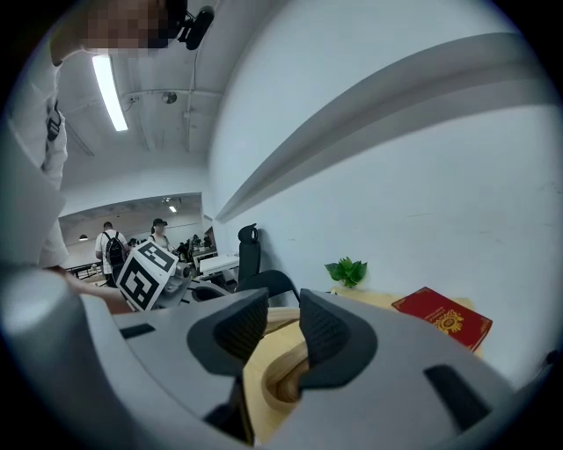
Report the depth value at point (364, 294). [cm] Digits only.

48.9

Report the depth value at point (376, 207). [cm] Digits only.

45.3

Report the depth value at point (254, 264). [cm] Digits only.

106.3

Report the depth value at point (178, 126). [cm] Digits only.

186.0

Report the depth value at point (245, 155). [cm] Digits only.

93.3

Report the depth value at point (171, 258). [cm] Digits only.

17.7

